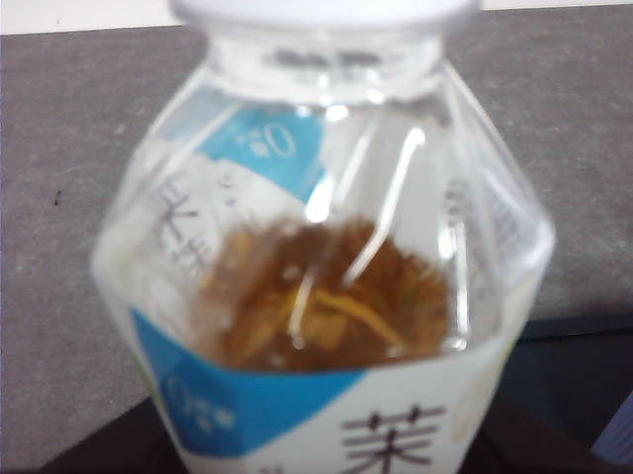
Please estimate how far the point at column 324, row 344 lies from the pale bottle at column 326, row 277. Round it.
Around 6 centimeters.

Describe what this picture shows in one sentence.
A close-up of a clear plastic bottle with a white cap and a blue and white label, partly filled with a brown liquid, above a grey surface.

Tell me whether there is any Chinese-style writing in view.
Yes, there is.

Compare the depth of the point at column 360, row 283 and the point at column 483, row 224. Which is farther?
The point at column 483, row 224 is deeper.

How much further from the camera does the point at column 420, row 201 appear to be than the pale bottle at column 326, row 277? Round it.
The point at column 420, row 201 is farther by 8 centimeters.

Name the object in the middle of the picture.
A clear plastic drink bottle.

